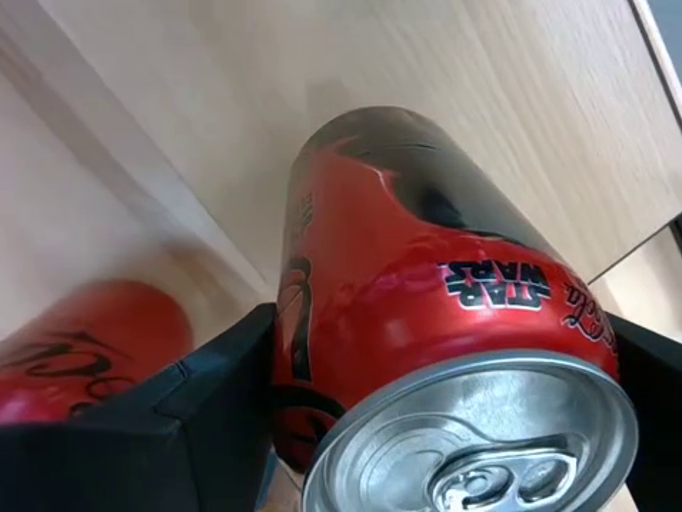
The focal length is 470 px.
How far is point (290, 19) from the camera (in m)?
0.174
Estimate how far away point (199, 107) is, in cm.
17.3
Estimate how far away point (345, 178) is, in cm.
10.2
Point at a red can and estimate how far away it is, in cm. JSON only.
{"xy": [443, 331], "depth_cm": 6.4}
